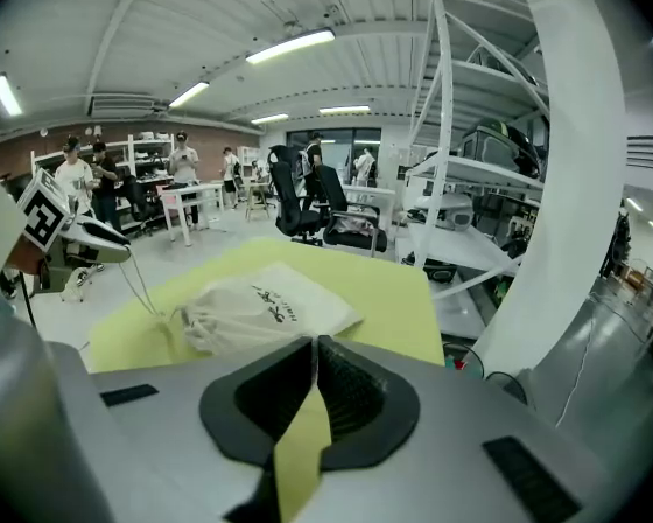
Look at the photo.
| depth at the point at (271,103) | 335.3 centimeters |
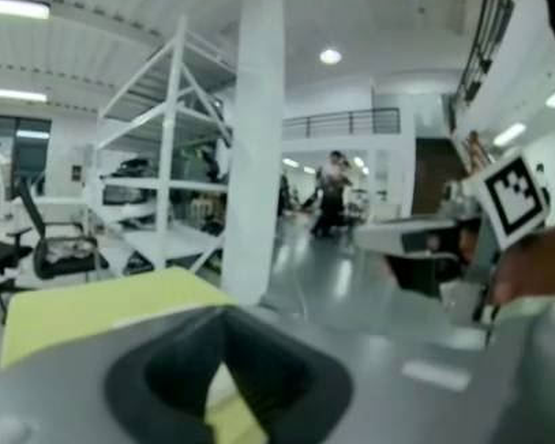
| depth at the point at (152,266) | 149.6 centimeters |
